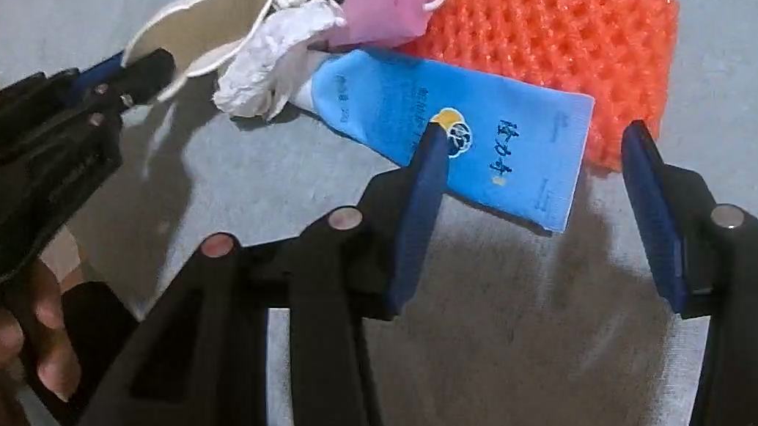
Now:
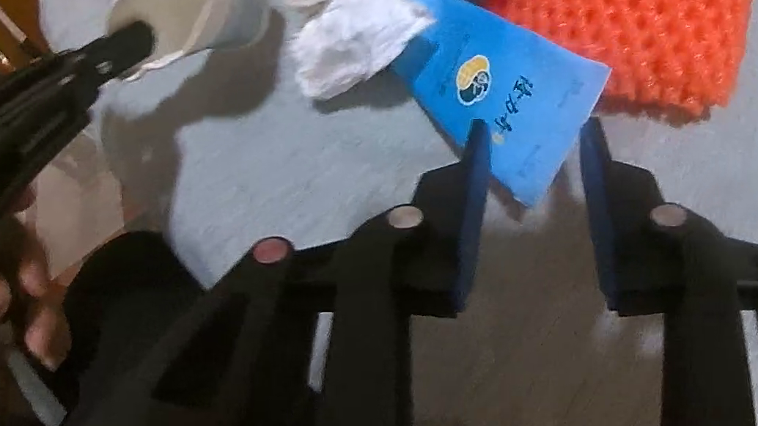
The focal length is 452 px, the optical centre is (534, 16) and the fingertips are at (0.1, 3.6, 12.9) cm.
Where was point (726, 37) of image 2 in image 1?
[645, 93]
